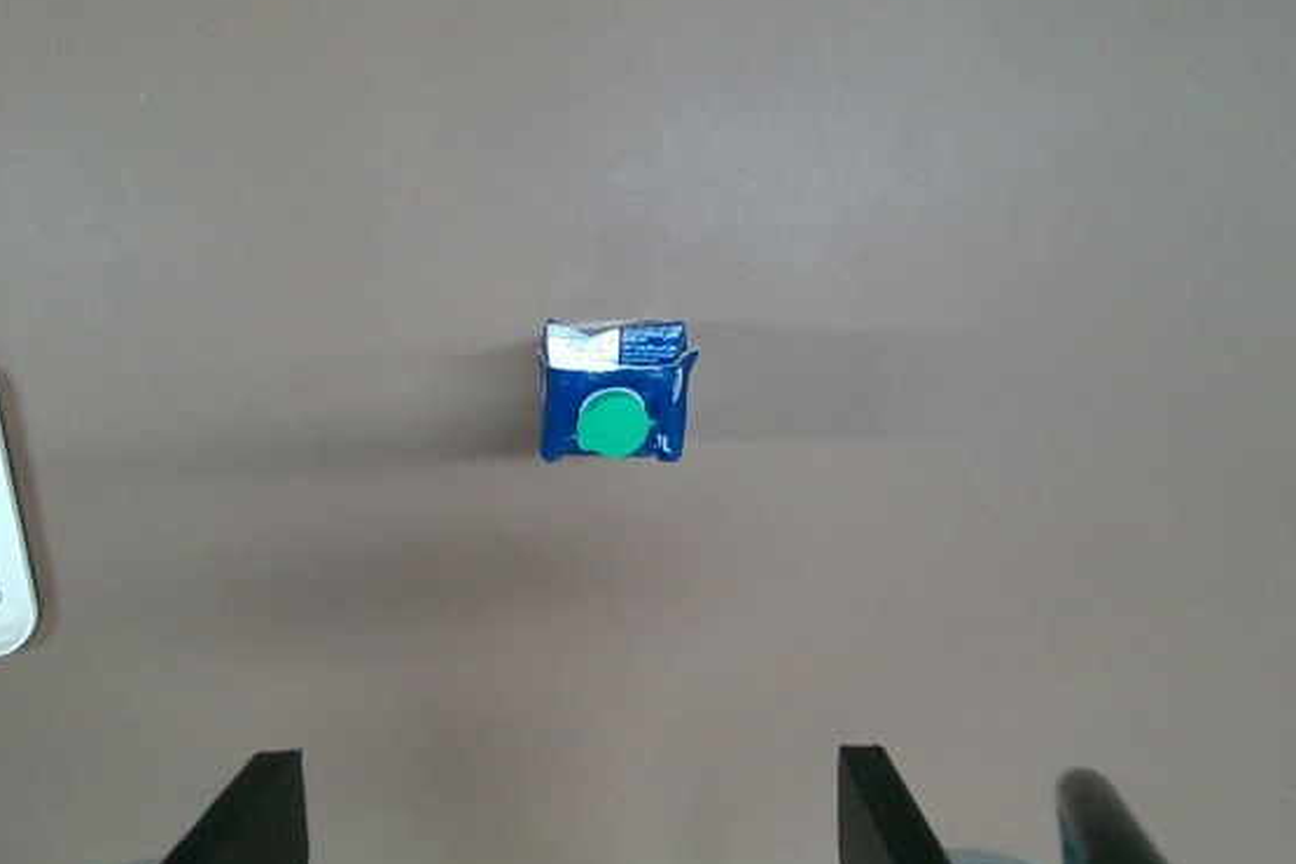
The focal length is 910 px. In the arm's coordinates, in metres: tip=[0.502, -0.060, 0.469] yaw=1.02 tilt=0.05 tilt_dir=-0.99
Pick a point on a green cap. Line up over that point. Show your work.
Green cap: pixel (612, 428)
Spot straight below the gripper: (622, 412)
Error right in the image ≈ 0.000 m
Error up in the image ≈ 0.020 m
Image right, in the arm's axes = (cos(yaw), sin(yaw)) = (cos(1.02), sin(1.02)) = (0.523, 0.852)
Image up, in the arm's axes = (-sin(yaw), cos(yaw)) = (-0.852, 0.523)
Move = error right × image right + error up × image up = 0.000 × (0.523, 0.852) + 0.020 × (-0.852, 0.523) = (-0.017, 0.010) m
Goal = tip + move = (0.502, -0.060) + (-0.017, 0.010) = (0.485, -0.050) m
Distance to move = √((-0.017)² + 0.010²) = 0.01972 m
Already lined up (within 0.02 m)? 0.01972 < 0.02, so yes
